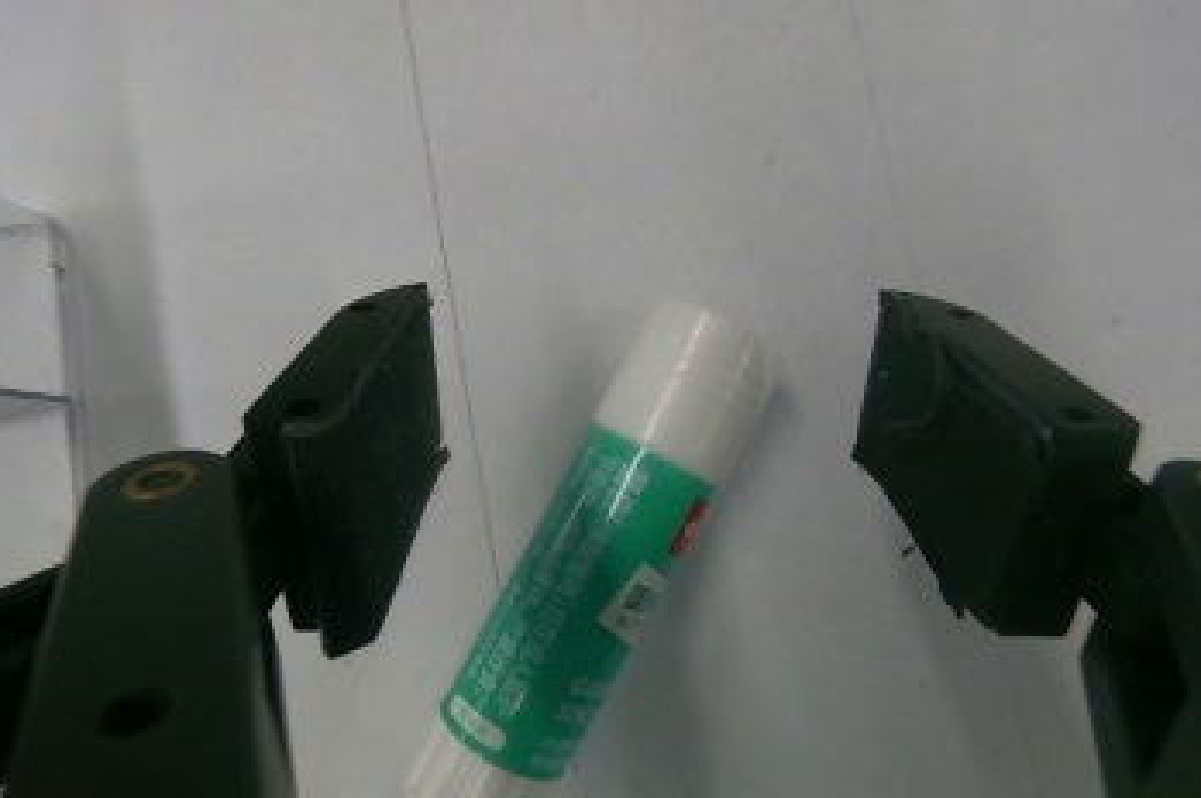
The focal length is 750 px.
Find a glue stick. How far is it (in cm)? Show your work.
Position in the image: (689, 386)
Edges: (532, 544), (650, 608)
Apparent span = sqrt((650 - 532)**2 + (608 - 544)**2) = 134 px
Physical span ~ 2.2 cm
Distance from the camera = focal length * physical span / apparent span = 750 * 2.2 / 134 = 12.3 cm
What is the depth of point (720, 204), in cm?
15.0
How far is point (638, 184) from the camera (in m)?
0.152
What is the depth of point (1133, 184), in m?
0.143
